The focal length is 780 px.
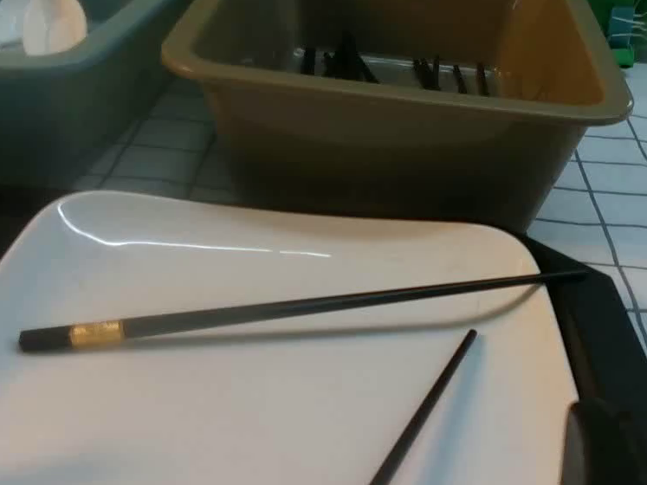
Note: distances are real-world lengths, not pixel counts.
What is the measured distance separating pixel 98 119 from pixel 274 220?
120 millimetres

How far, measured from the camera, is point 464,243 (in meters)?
0.380

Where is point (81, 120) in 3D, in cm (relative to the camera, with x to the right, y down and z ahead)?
(-12.2, -6.2, 41.7)

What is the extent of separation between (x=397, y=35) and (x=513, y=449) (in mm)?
411

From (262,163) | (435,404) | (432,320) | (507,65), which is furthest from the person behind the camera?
(507,65)

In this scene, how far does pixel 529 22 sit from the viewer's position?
0.574 metres

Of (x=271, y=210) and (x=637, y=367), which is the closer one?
(x=637, y=367)

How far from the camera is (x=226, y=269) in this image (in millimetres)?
369

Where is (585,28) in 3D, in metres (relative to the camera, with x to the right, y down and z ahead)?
(0.154, -0.127, 0.454)

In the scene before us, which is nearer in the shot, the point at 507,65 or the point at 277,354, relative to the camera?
the point at 277,354

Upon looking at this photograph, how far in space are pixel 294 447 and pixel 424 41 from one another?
0.414 m

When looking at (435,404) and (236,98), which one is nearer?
(435,404)

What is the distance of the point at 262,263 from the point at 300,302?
37 millimetres

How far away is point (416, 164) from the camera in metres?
0.399

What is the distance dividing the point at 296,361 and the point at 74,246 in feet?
0.399

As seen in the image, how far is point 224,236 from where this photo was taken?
1.262 feet

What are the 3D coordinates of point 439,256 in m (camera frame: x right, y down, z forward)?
(0.056, 0.007, 0.378)

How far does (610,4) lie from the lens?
24.82 inches

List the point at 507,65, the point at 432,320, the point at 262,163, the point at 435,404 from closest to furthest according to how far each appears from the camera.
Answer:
1. the point at 435,404
2. the point at 432,320
3. the point at 262,163
4. the point at 507,65

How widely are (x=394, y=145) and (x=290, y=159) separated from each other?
2.22 inches

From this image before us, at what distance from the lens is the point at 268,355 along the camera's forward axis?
0.327 m

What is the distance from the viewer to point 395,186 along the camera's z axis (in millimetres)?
414

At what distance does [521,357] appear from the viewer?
0.324 meters
